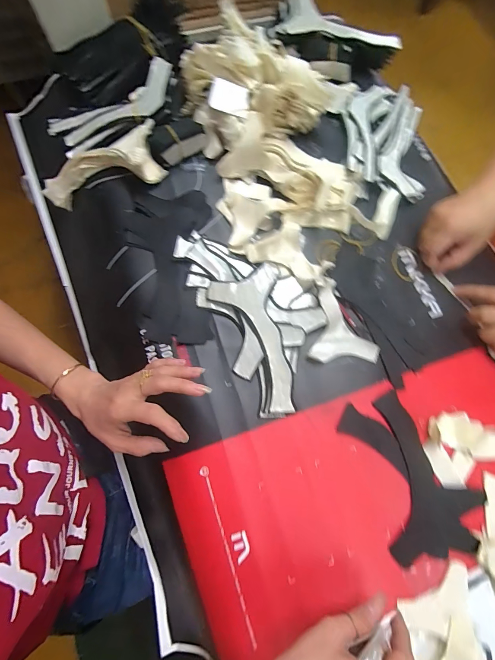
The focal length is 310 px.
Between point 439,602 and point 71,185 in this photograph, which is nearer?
point 439,602

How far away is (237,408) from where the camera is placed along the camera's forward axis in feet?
1.237

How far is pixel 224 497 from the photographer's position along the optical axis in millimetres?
349

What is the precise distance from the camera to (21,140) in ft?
1.736

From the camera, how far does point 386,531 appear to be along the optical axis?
0.350m

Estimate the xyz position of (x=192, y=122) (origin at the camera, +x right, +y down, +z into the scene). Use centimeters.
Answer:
(-7.9, -29.9, 44.8)

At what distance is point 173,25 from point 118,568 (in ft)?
2.554

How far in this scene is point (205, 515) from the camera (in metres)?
0.345

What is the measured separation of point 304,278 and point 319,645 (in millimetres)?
358

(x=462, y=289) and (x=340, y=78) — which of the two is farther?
(x=340, y=78)

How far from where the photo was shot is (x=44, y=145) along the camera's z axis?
549 millimetres

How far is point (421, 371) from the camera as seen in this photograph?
0.401 m

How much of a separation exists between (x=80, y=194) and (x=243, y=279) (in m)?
0.286

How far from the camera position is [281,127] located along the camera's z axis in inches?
17.67

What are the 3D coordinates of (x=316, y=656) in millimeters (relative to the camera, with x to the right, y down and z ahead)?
(55, 262, 250)

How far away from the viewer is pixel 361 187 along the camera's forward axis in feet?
1.482

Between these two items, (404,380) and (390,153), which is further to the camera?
(390,153)

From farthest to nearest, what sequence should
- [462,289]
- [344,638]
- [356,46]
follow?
[356,46] → [462,289] → [344,638]

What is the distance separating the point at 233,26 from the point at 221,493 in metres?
0.658

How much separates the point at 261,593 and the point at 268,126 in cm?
57.8

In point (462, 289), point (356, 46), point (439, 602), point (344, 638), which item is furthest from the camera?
point (356, 46)

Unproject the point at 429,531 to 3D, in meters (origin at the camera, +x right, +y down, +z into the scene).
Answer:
(0.207, 0.230, 0.353)

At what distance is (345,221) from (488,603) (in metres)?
0.487
